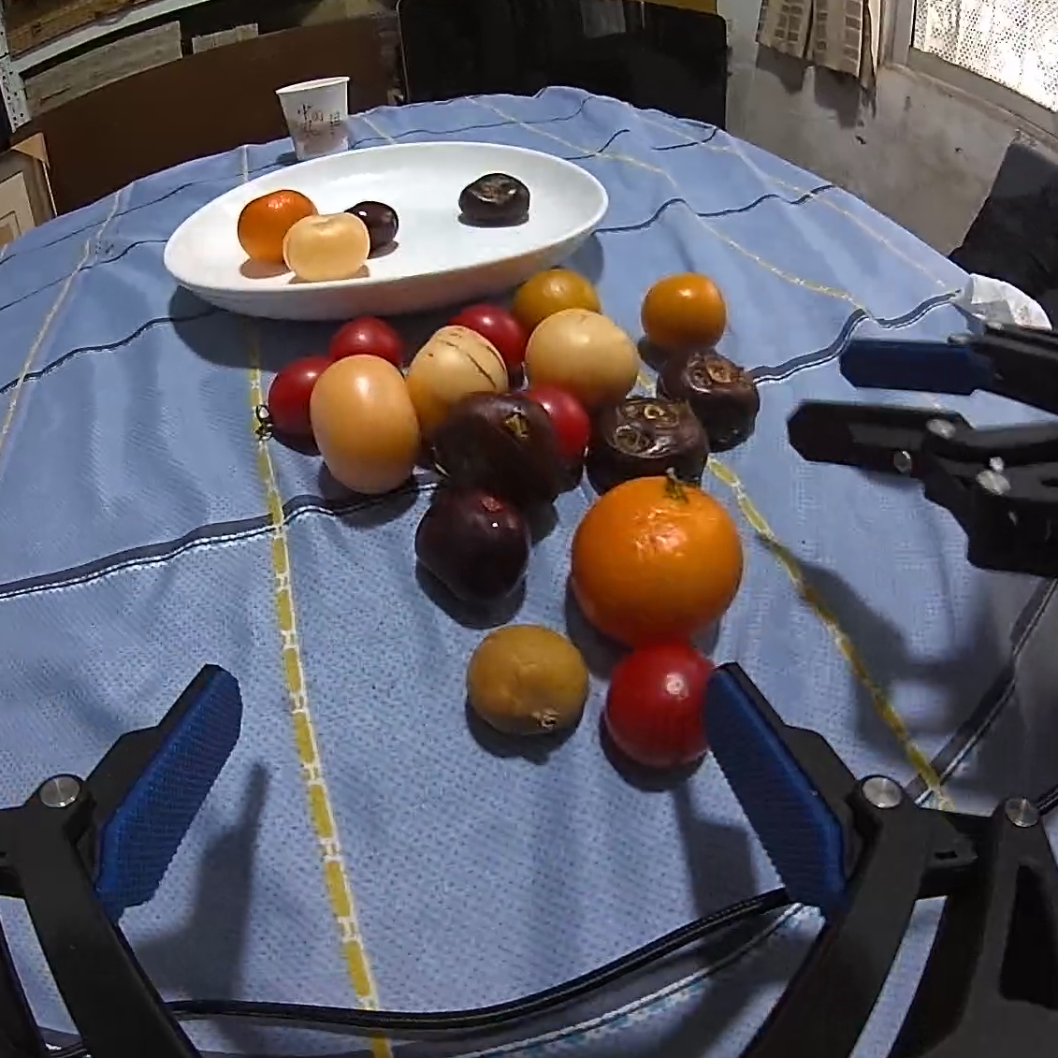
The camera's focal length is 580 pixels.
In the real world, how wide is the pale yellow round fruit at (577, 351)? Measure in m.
0.040 m
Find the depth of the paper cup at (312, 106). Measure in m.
0.433 m
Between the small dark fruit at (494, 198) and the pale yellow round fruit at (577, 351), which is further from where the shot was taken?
the small dark fruit
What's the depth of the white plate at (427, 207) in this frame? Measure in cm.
34.6 cm
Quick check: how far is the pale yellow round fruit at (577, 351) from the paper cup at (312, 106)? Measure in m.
0.452 m
